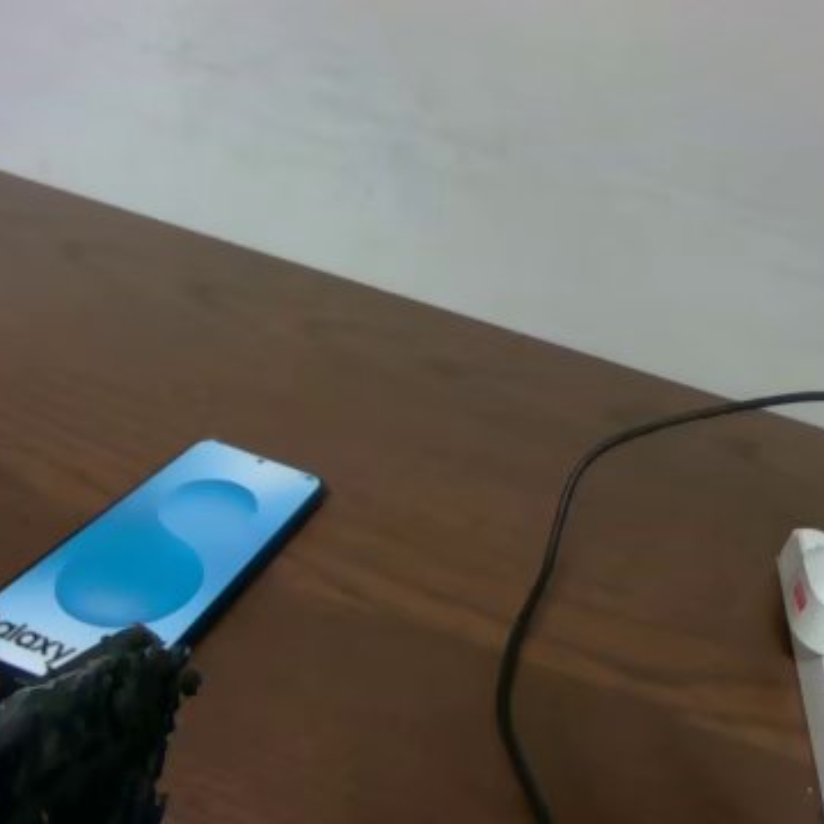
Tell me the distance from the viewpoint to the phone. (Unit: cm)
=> 30.8
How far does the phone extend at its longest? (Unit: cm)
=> 15.1
